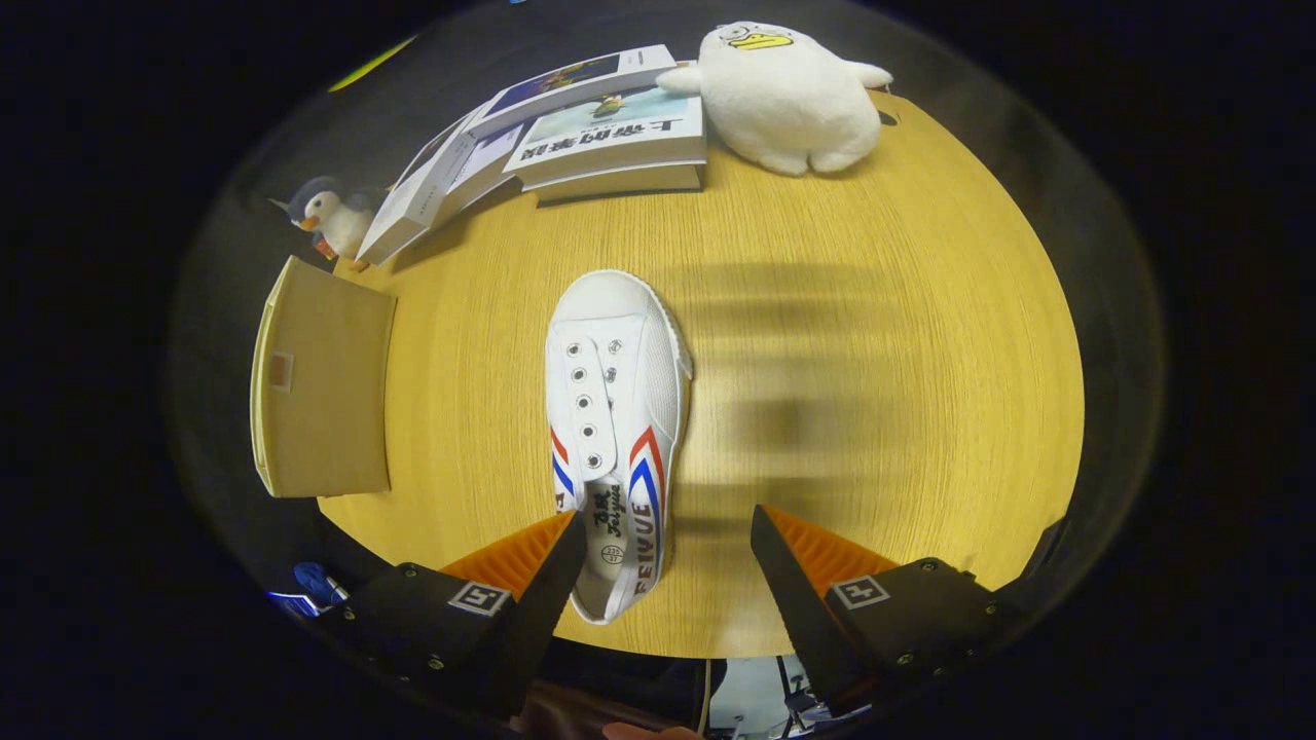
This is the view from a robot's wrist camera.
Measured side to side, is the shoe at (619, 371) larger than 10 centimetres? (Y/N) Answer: N
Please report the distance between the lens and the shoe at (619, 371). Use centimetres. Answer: 18.3
